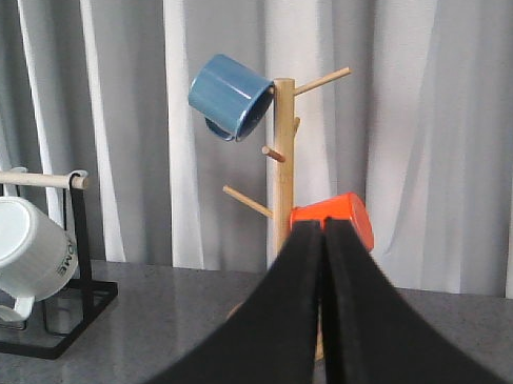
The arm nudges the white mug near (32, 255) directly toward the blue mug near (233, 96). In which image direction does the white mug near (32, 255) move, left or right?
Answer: Right
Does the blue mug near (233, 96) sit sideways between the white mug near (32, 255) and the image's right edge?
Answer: Yes
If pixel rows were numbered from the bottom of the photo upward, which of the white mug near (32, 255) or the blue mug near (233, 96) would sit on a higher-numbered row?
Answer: The blue mug
